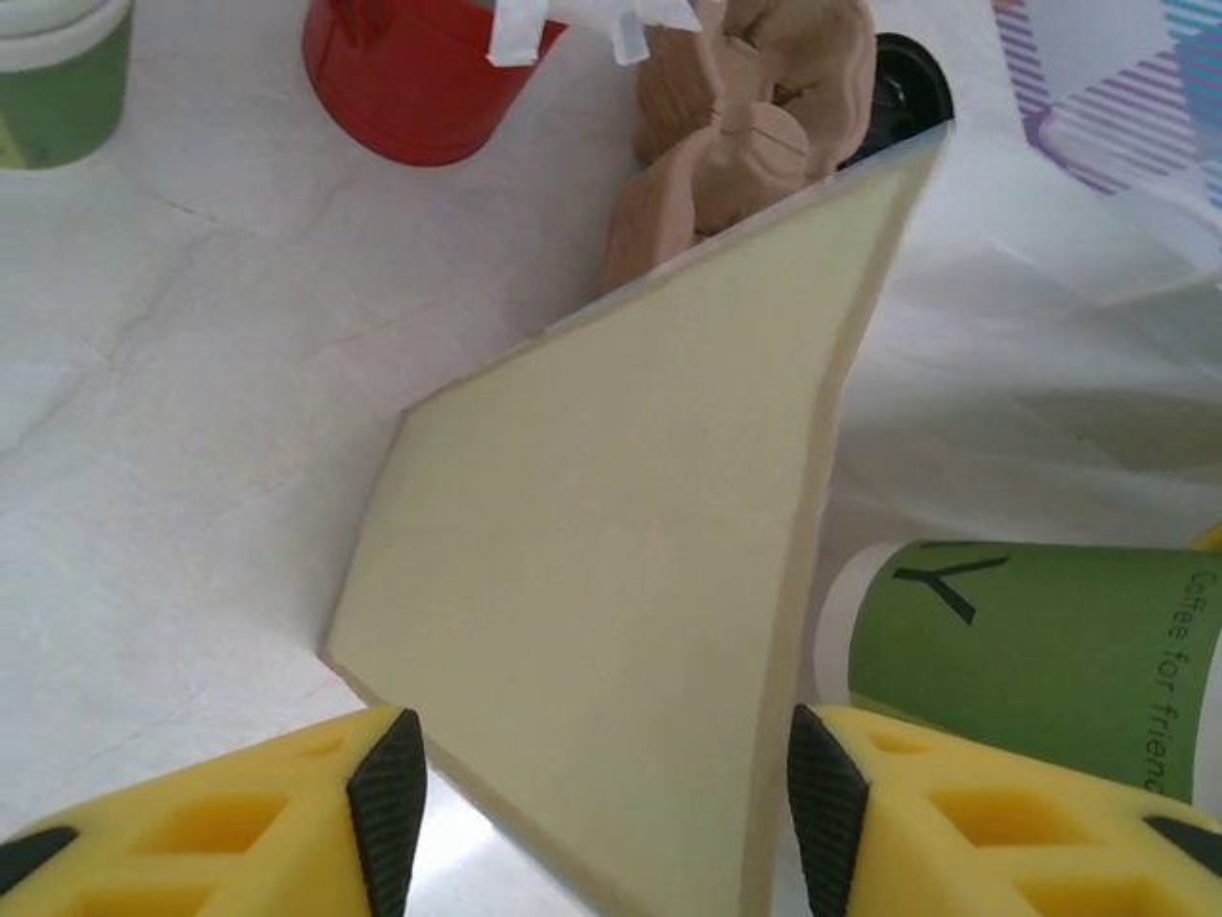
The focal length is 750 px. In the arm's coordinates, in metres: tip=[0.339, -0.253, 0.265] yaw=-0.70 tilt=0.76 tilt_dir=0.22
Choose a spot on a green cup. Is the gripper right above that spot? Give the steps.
Green cup: at (1075, 658)
Going straight down, the gripper lands at: (301, 617)
Error right in the picture ~ 0.120 m
Error up in the picture ~ 0.000 m
Picture right, in the arm's axes = (cos(yaw), sin(yaw)) = (cos(-0.70), sin(-0.70)) = (0.765, -0.644)
Picture up, in the arm's axes = (-sin(yaw), cos(yaw)) = (0.644, 0.765)
Move = error right * picture right + error up * picture up = 0.120 * (0.765, -0.644) + 0.000 * (0.644, 0.765) = (0.092, -0.077) m
New position = tip + move = (0.339, -0.253) + (0.092, -0.077) = (0.431, -0.330) m
Distance to move = sqrt(0.092**2 + (-0.077)**2) = 0.120 m
Lined up (within 0.02 m)? 0.120 >= 0.02, so no
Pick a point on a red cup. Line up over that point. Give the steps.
Red cup: at (401, 71)
Going straight down, the gripper lands at: (301, 617)
Error right in the picture ~ 0.016 m
Error up in the picture ~ 0.199 m
Picture right, in the arm's axes = (cos(yaw), sin(yaw)) = (cos(-0.70), sin(-0.70)) = (0.765, -0.644)
Picture up, in the arm's axes = (-sin(yaw), cos(yaw)) = (0.644, 0.765)
Move = error right * picture right + error up * picture up = 0.016 * (0.765, -0.644) + 0.199 * (0.644, 0.765) = (0.140, 0.142) m
New position = tip + move = (0.339, -0.253) + (0.140, 0.142) = (0.479, -0.111) m
Distance to move = sqrt(0.140**2 + 0.142**2) = 0.199 m
Lined up before moving (within 0.02 m)? 0.199 >= 0.02, so no
